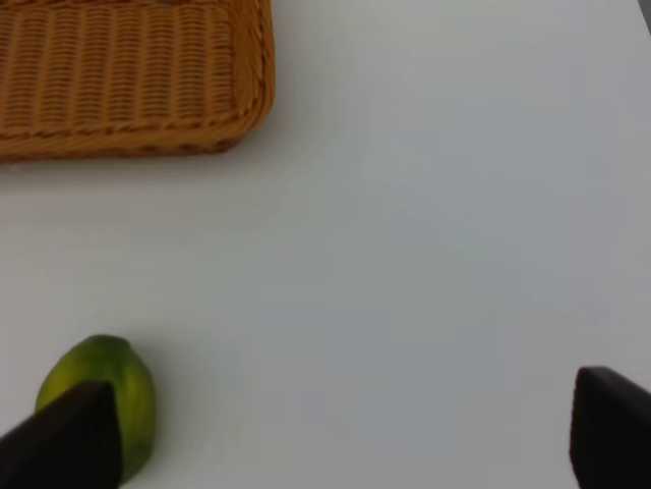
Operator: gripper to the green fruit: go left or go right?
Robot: left
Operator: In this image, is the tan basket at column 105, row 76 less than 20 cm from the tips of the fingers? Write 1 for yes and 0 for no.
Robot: 0
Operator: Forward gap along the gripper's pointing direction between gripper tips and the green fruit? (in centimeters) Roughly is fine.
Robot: about 19 cm
